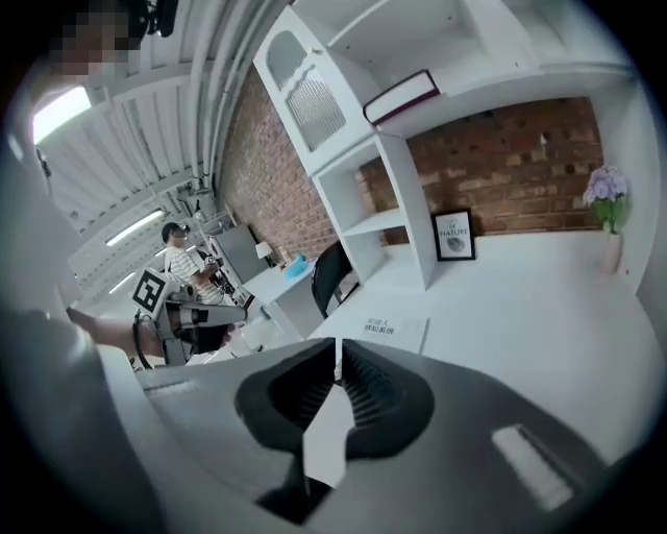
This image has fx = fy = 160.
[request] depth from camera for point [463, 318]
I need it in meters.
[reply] The camera is 0.335 meters from point [463, 318].
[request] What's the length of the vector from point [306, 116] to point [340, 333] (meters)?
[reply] Estimated: 0.725 meters.
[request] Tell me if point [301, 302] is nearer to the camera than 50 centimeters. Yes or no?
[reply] No
